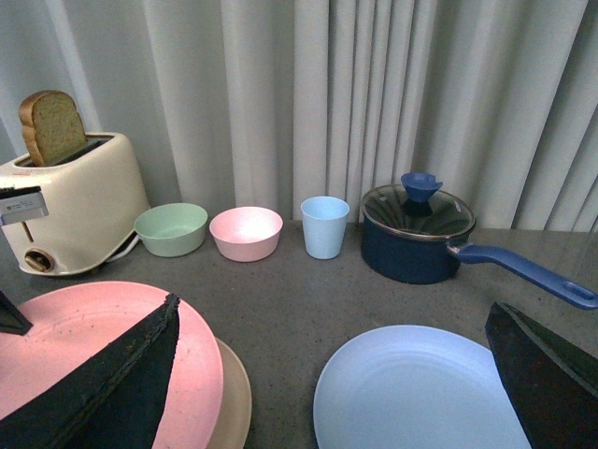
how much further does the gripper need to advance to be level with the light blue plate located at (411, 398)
16.4 cm

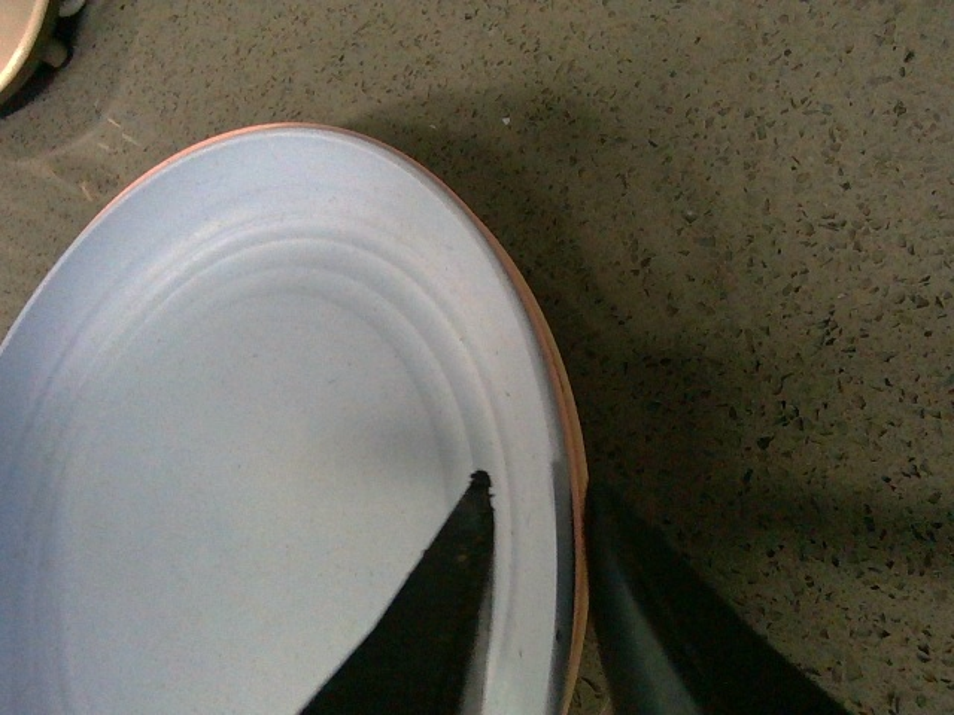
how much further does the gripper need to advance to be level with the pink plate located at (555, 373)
2.0 cm

